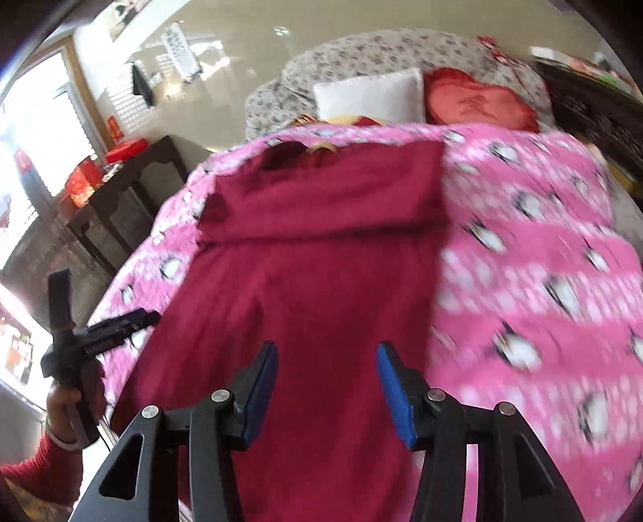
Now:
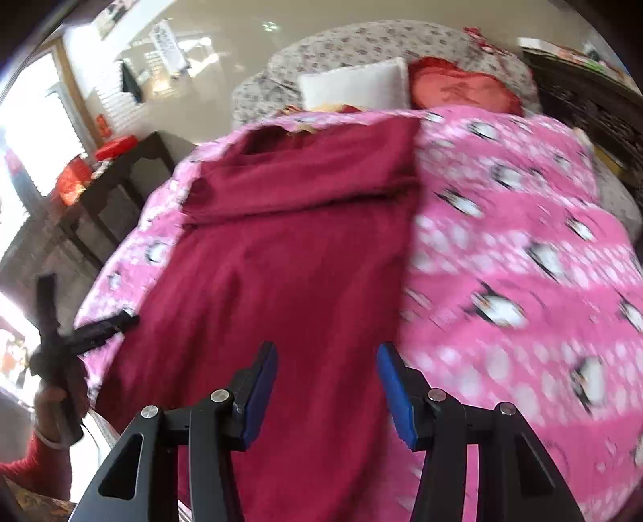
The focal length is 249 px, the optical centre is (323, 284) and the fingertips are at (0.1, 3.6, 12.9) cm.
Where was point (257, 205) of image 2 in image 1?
[277, 228]
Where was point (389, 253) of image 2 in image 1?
[415, 290]
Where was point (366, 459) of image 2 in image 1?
[390, 491]
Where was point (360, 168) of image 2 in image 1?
[386, 196]
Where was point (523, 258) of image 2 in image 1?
[541, 294]
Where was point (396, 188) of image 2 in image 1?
[422, 221]
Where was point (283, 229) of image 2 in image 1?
[305, 256]
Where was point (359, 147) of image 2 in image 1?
[384, 173]
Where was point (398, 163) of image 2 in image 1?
[424, 194]
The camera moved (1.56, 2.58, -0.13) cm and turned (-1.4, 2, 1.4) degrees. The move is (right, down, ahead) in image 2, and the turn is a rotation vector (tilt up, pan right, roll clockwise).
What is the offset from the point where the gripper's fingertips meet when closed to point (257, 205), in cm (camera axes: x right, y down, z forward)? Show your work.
Match in image 1: (277, 228)
Lens distortion: too large to triangulate
Depth by eye ≈ 31.5 cm
Right of the camera ≈ -8.8 cm
Down from the camera ≈ -10.7 cm
Offset = (right, down, depth) − fingertips = (-8.8, -10.7, 31.5) − (0.1, 3.6, 12.9) = (-8.9, -14.3, 18.6) cm
Is that point where the fingertips would close? no
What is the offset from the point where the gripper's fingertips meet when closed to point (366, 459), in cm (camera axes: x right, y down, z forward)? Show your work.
Match in image 1: (390, 491)
Lens distortion: too large to triangulate
Depth by eye ≈ 12.4 cm
Right of the camera ≈ 2.7 cm
Down from the camera ≈ 10.7 cm
Offset = (right, down, depth) − fingertips = (2.7, 10.7, 12.4) − (0.1, 3.6, 12.9) = (2.6, 7.1, -0.5) cm
Is that point where the fingertips would close? no
